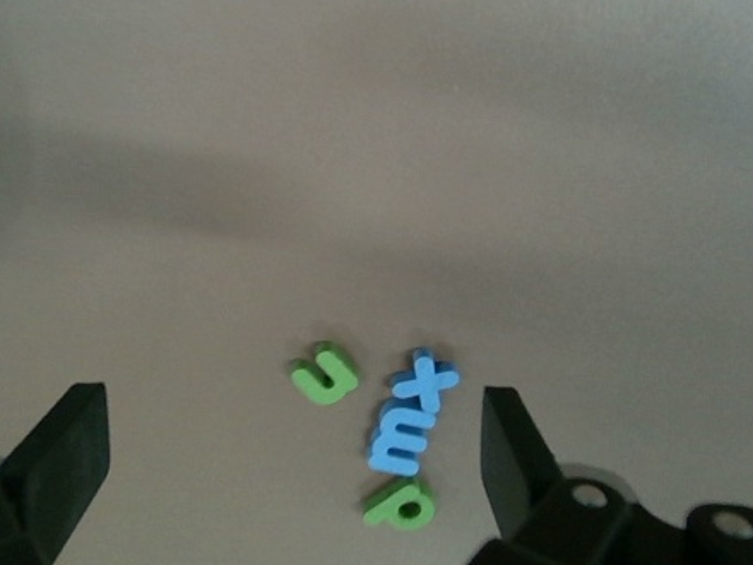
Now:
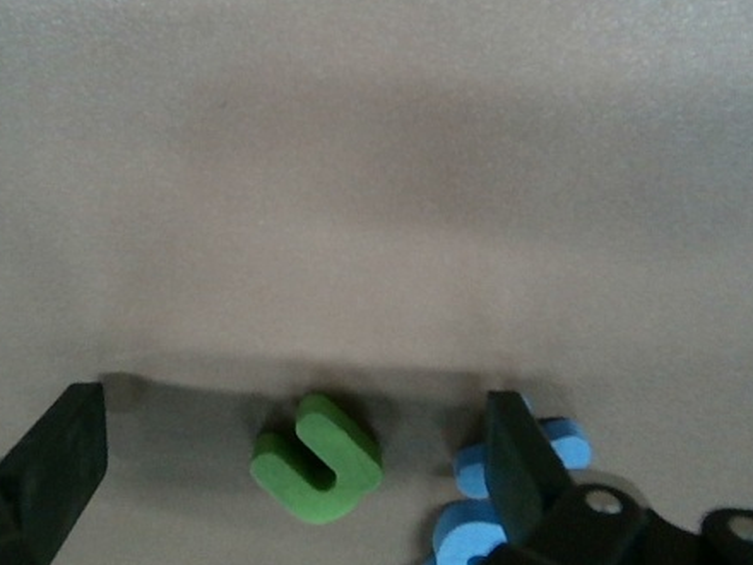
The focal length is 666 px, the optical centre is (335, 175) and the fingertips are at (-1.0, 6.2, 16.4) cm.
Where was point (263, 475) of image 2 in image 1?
[297, 380]
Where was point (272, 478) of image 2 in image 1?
[302, 381]
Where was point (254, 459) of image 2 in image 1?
[292, 372]
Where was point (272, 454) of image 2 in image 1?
[303, 370]
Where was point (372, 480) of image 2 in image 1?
[352, 384]
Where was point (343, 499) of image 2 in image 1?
[337, 393]
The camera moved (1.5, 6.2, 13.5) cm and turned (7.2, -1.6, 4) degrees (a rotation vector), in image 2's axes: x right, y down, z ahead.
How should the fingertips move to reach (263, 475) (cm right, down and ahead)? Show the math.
In image 1: (297, 380)
Lens distortion: small
Corrected for the turn = (297, 380) rotated by (-7.2, 1.6, -4) degrees = (332, 477)
Parallax in x = 332 - 263 = 69 px
Pixels from centre = 332 - 335 = -3 px
Depth = (focal length · move right - pixels from centre · move ahead) / parallax = (666 · 1.5 - (-3) · 13.5) / 69 = (999 - (-40.5)) / 69 = 1039.5 / 69 = 15.1 cm
Right of the camera = (x - centre x) · depth / focal length = (263 - 335) · 15.1 / 666 = -1.6 cm
Down from the camera = (y - centre y) · depth / focal length = (475 - 175) · 15.1 / 666 = 6.8 cm
From the fingertips = (right, down, depth) - fingertips = (-1.6, 6.8, 15.1) - (-1.0, 6.2, 16.4) = (-0.6, 0.6, -1.3) cm
Between the fingers? yes
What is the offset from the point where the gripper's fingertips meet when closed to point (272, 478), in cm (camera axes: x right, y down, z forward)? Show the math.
In image 1: (302, 381)
Lens distortion: small
Corrected for the turn = (302, 381) rotated by (-7.2, 1.6, -4) degrees = (338, 478)
Parallax in x = 338 - 272 = 66 px
Pixels from centre = 338 - 335 = 3 px
Depth = (focal length · move right - pixels from centre · move ahead) / parallax = (666 · 1.5 - 3 · 13.5) / 66 = (999 - 40.5) / 66 = 958.5 / 66 = 14.5 cm
Right of the camera = (x - centre x) · depth / focal length = (272 - 335) · 14.5 / 666 = -1.4 cm
Down from the camera = (y - centre y) · depth / focal length = (478 - 175) · 14.5 / 666 = 6.6 cm
From the fingertips = (right, down, depth) - fingertips = (-1.4, 6.6, 14.5) - (-1.0, 6.2, 16.4) = (-0.4, 0.4, -1.9) cm
Between the fingers? yes
